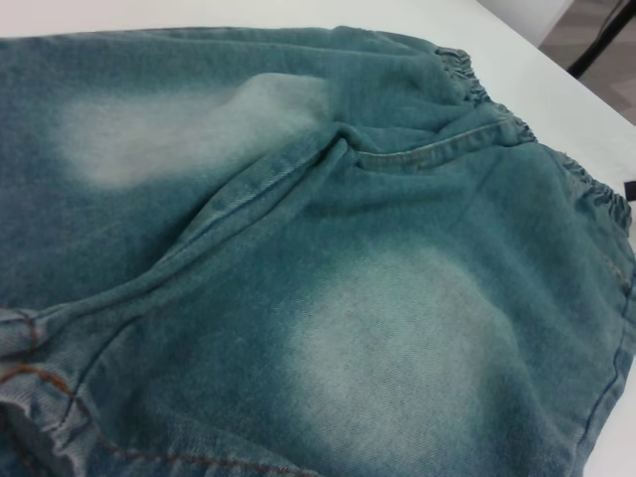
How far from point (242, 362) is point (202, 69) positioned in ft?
0.670

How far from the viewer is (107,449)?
0.655 feet

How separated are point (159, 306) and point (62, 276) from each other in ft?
0.129

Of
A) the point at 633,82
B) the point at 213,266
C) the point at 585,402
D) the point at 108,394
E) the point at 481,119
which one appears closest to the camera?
the point at 108,394

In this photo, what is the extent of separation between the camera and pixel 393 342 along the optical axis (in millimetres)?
296

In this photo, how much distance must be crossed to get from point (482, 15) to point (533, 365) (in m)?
0.626

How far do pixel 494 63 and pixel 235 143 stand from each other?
483 mm

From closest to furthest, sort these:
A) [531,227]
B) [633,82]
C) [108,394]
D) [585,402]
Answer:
[108,394]
[585,402]
[531,227]
[633,82]

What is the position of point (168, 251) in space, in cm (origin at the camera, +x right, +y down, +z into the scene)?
(-5.8, 0.4, 24.5)

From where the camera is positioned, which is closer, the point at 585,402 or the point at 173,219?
the point at 173,219

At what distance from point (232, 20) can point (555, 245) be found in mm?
289

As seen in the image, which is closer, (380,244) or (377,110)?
(380,244)

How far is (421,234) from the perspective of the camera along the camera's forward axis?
0.373 metres

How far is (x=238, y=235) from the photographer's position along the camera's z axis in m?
0.266

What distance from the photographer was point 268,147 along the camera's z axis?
329mm

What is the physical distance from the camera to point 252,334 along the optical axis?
260 millimetres

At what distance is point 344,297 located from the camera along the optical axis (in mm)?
303

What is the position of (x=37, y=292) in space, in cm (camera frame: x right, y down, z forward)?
(-10.1, 1.9, 22.5)

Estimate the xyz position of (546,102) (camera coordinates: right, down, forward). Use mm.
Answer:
(262, -155, 683)

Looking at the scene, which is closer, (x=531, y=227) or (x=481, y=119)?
(x=531, y=227)

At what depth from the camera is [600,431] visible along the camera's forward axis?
1.046ft

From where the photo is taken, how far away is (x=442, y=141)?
1.468ft

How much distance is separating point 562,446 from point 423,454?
0.078m
